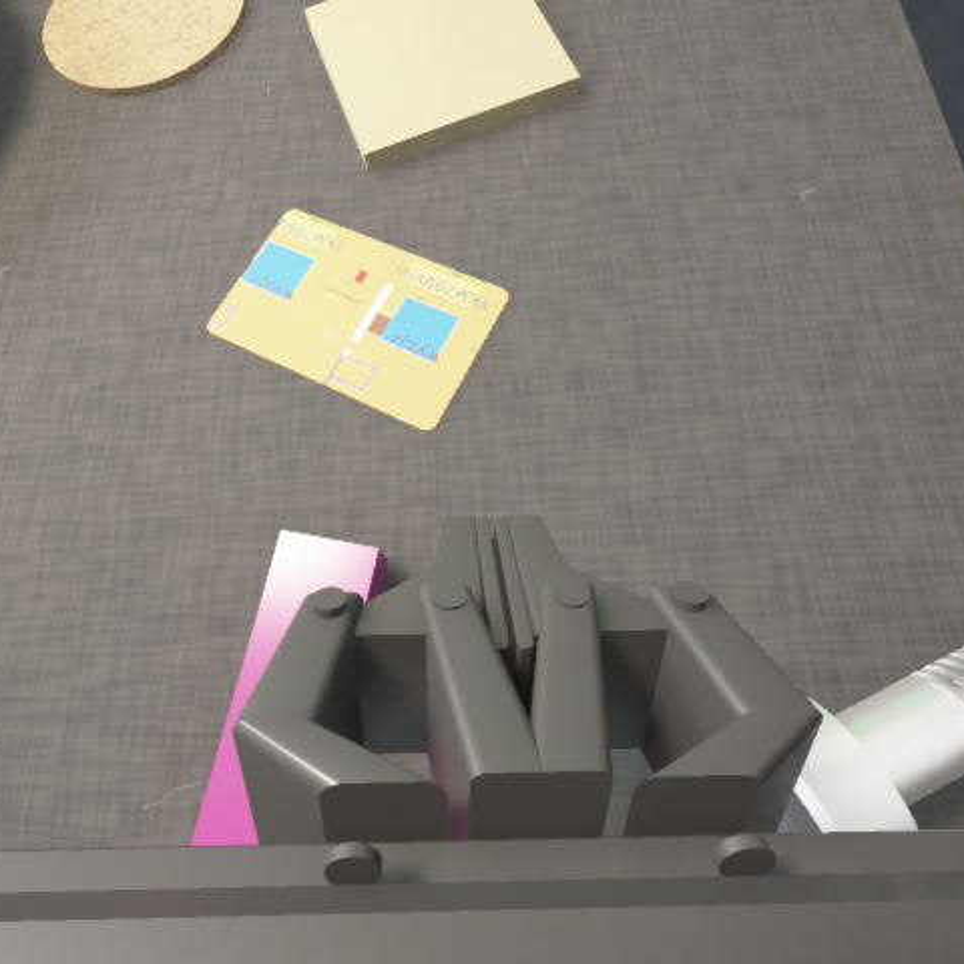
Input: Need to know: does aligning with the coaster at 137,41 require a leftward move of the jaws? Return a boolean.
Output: true
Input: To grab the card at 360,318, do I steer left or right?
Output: left
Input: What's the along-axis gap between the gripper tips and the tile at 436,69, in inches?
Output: around 7.1 in
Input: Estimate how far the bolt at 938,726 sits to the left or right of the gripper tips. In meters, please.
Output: 0.090 m to the right
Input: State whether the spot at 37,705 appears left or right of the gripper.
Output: left
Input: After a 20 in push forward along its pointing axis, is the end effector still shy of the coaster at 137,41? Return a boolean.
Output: false
